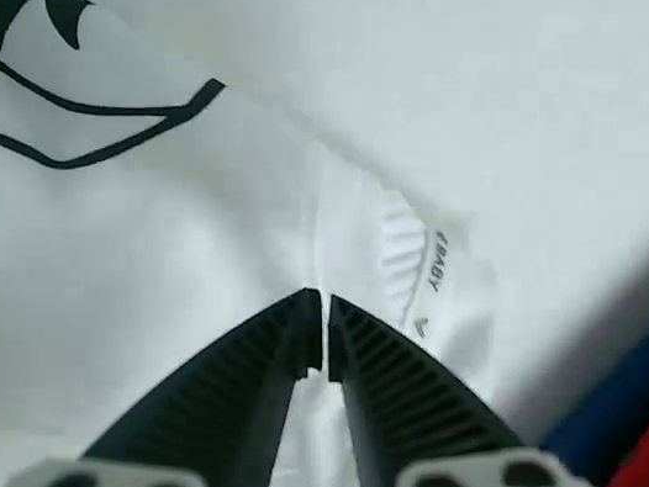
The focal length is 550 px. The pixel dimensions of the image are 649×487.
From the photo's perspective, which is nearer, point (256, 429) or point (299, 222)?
point (256, 429)

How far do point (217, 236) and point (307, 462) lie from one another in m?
0.079

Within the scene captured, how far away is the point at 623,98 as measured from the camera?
185mm

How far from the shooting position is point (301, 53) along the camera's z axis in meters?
0.173

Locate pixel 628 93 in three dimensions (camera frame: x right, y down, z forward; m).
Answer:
(0.104, -0.051, 0.185)

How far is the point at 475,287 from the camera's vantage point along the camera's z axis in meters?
0.186

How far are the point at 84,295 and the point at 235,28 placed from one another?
0.094 m

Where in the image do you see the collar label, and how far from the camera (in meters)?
(439, 264), 0.183 meters

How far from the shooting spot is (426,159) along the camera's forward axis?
0.180 m

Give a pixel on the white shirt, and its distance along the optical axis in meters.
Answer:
[132, 242], 0.175 meters

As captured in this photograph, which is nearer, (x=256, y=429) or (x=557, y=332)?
(x=256, y=429)

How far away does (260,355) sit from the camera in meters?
0.111

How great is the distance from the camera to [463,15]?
17.7 centimetres

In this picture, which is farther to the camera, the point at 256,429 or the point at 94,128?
the point at 94,128

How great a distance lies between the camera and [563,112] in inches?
7.21

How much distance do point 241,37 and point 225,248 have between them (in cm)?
6.5

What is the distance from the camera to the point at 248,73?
17.2cm

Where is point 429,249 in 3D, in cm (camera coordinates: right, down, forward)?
(3.5, 0.2, 18.2)

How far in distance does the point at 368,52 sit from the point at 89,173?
0.094 m
